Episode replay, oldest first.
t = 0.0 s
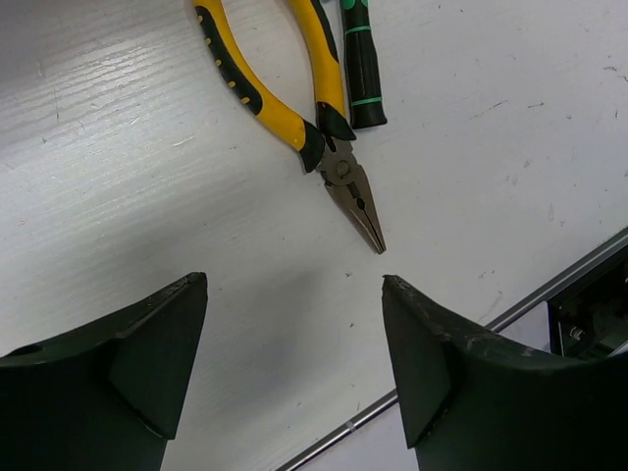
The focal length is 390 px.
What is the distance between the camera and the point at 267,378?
231 millimetres.

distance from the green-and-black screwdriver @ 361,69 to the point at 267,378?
181 millimetres.

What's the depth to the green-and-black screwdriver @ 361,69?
196 millimetres.

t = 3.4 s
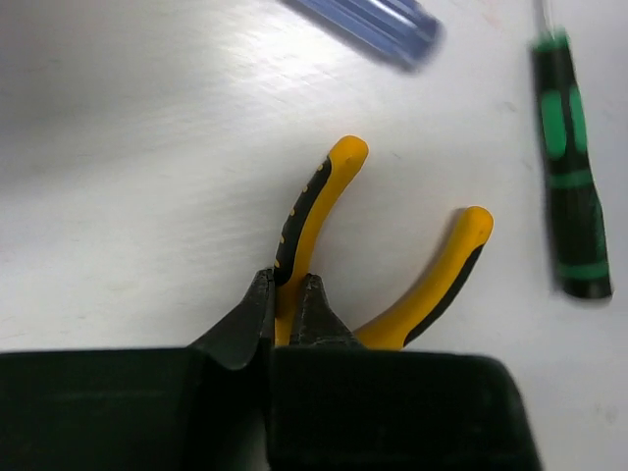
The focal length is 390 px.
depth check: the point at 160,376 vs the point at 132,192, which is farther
The point at 132,192.

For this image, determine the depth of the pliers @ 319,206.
134 millimetres.

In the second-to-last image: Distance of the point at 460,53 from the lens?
231 millimetres.

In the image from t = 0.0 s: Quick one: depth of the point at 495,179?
266 millimetres.

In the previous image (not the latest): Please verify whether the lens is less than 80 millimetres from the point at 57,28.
No.

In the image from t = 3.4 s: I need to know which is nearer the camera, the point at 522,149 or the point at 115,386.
The point at 115,386.

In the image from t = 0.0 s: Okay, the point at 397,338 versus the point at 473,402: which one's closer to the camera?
The point at 473,402.

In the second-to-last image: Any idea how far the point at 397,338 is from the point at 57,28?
177 millimetres.

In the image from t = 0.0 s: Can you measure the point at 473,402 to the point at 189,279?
100 millimetres.

